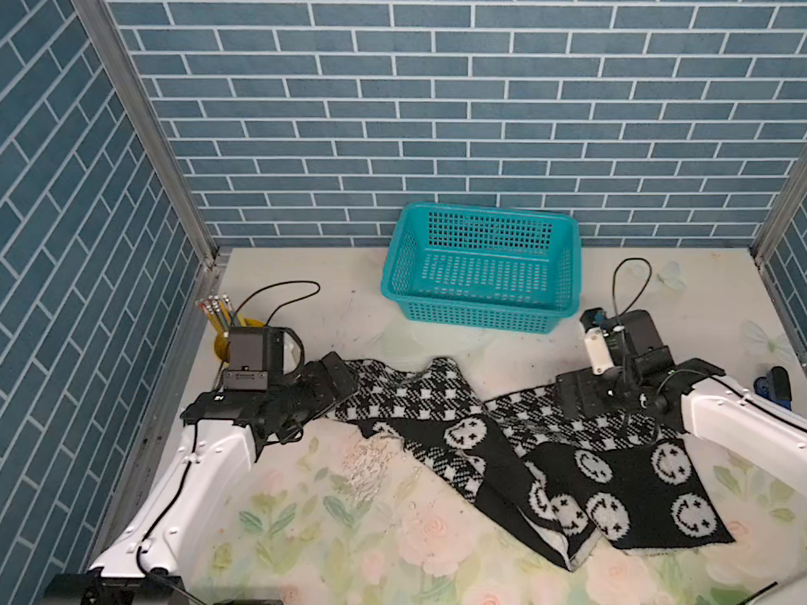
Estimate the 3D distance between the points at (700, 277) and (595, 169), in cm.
32.8
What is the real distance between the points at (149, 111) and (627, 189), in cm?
88.4
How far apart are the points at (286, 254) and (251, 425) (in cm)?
70.9
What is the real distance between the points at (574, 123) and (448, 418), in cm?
56.3
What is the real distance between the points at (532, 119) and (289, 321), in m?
0.59
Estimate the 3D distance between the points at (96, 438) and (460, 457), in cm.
56.5
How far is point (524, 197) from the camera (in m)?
1.16
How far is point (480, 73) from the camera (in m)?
0.97
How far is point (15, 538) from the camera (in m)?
0.73
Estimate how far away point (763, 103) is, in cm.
100.9
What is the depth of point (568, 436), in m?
0.94
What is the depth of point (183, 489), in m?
0.49
